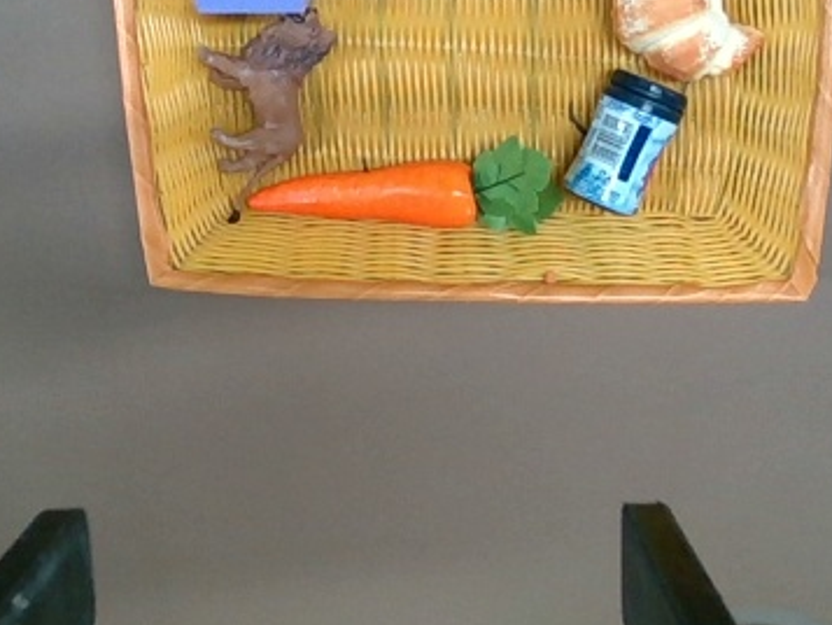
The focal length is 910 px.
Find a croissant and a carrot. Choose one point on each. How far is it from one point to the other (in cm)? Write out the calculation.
Croissant: pixel (672, 22), depth ≈ 50.0 cm
Carrot: pixel (427, 192), depth ≈ 54.3 cm
Offset in the image plane ≈ 16.5 cm
Depth offset = 54.3 − 50.0 = 4.3 cm
Straight-line distance = √(offset in the image plane² + depth offset²) = √(16.5² + 4.3²) = 17.1 cm
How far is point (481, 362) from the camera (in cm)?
60.0
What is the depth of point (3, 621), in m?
0.12
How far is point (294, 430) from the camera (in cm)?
61.5
